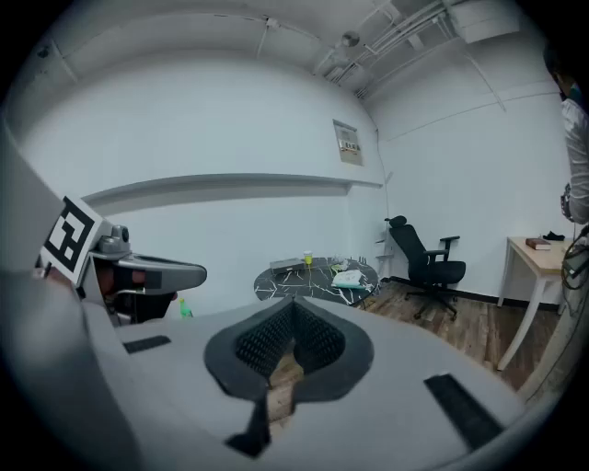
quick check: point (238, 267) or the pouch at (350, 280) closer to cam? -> The pouch at (350, 280) is the nearer one.
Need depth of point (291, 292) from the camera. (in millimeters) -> Roughly 682 millimeters from the viewpoint.
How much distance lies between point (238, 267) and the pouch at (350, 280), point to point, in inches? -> The distance is about 33.0 inches.
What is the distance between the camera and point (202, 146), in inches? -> It's about 31.2 inches away.
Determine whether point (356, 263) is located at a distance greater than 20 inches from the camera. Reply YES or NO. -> YES
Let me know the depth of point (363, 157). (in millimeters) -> Estimated at 1556 millimeters.
